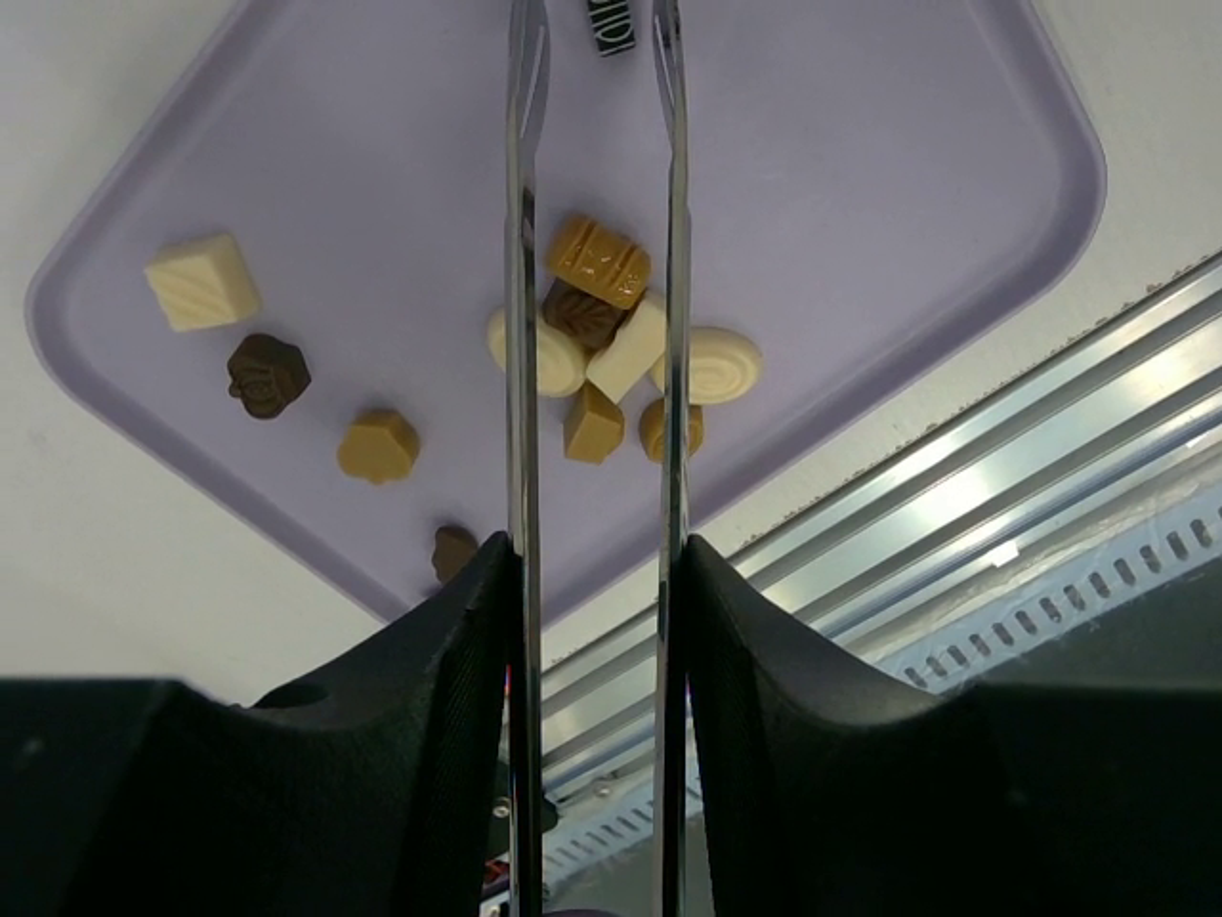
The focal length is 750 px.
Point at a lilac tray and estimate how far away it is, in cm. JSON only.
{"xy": [898, 163], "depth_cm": 23.1}
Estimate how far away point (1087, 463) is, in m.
0.29
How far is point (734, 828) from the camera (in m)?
0.09
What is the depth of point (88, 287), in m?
0.25
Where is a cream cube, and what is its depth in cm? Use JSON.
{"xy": [201, 281], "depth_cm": 23.6}
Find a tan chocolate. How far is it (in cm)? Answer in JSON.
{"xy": [596, 421], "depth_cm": 25.4}
